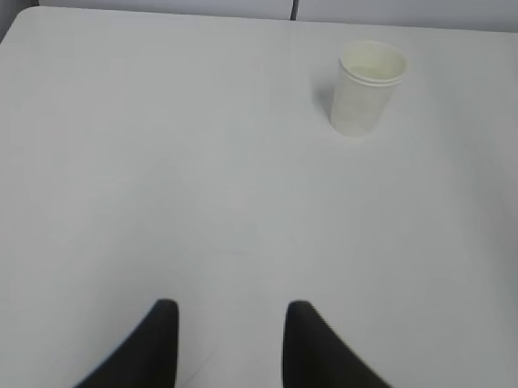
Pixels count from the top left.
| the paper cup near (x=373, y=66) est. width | 5.8 cm |
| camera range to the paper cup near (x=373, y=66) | 49.4 cm |
